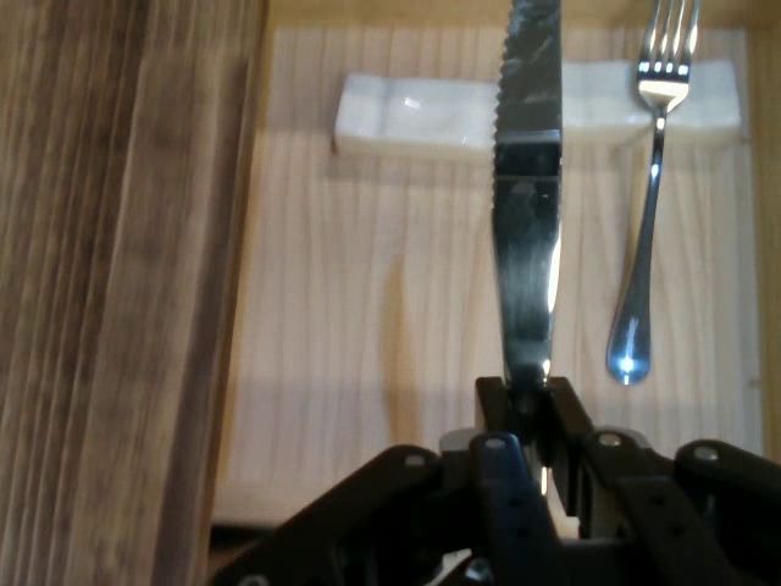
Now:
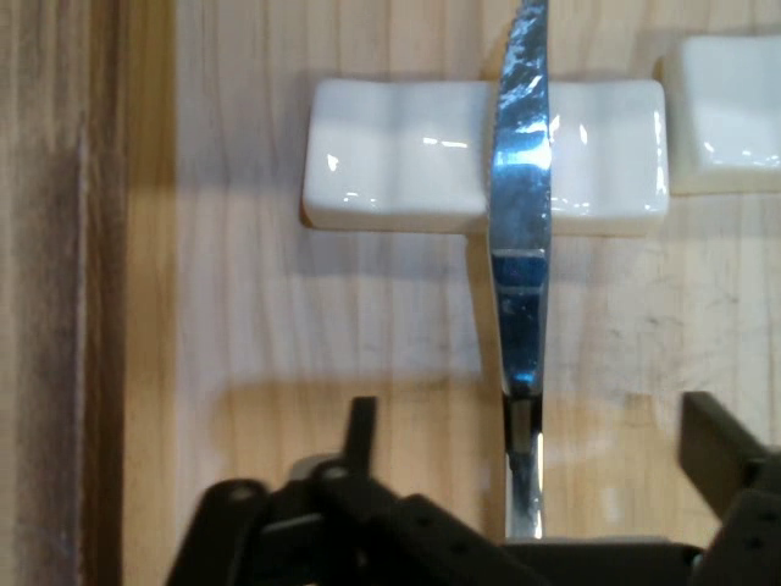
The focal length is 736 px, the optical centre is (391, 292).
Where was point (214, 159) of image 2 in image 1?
[287, 114]
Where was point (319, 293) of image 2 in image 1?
[338, 189]
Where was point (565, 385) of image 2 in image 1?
[472, 247]
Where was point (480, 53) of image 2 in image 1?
[439, 67]
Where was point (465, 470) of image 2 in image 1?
[411, 288]
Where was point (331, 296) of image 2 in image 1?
[345, 191]
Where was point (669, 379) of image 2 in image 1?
hidden
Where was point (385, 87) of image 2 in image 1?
[384, 78]
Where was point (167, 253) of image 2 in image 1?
[256, 163]
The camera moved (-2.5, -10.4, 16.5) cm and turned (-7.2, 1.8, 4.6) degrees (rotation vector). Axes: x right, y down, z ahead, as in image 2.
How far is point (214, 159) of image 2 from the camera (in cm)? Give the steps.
Match in image 1: (287, 114)
Lens distortion: small
Corrected for the turn = (287, 114) rotated by (7.2, -1.8, -4.6) degrees = (240, 22)
Parallax in y = 22 - 159 = -137 px
Pixels from centre = 22 - 292 = -270 px
Depth = (focal length * move down - pixels from centre * move ahead) / parallax = (736 * (-10.4) - (-270) * 16.5) / (-137) = (-7654.4 - (-4455)) / (-137) = -3199.4 / (-137) = 23.4 cm
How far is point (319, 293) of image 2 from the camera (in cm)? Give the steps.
Match in image 1: (338, 189)
Lens distortion: small
Corrected for the turn = (338, 189) rotated by (7.2, -1.8, -4.6) degrees = (301, 98)
Parallax in y = 98 - 293 = -195 px
Pixels from centre = 98 - 292 = -194 px
Depth = (focal length * move down - pixels from centre * move ahead) / parallax = (736 * (-10.4) - (-194) * 16.5) / (-195) = (-7654.4 - (-3201)) / (-195) = -4453.4 / (-195) = 22.8 cm
